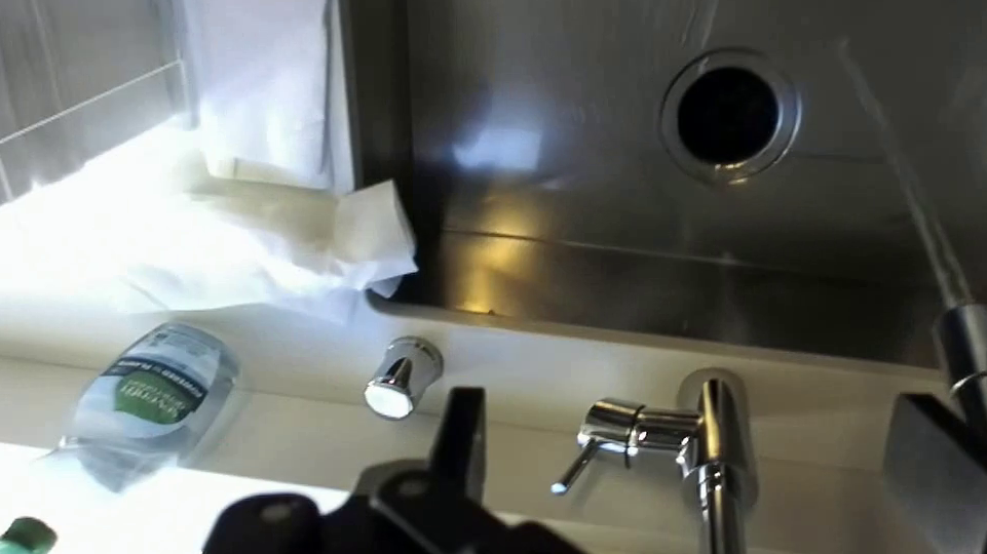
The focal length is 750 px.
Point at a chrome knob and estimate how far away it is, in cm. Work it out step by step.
Pixel: (411, 369)
Endpoints: (374, 412), (430, 342)
Size in the image = √((430 − 374)² + (412 − 342)²) = 90 px
Actual size ≈ 7.3 cm
Depth = focal length × actual size / size in the image = 750 × 7.3 / 90 = 60.8 cm
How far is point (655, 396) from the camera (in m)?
0.616
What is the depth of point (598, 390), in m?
0.619
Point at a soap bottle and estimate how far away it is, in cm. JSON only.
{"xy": [150, 392], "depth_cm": 56.4}
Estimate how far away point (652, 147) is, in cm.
68.1
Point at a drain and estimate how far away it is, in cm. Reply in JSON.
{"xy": [726, 116], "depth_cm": 66.1}
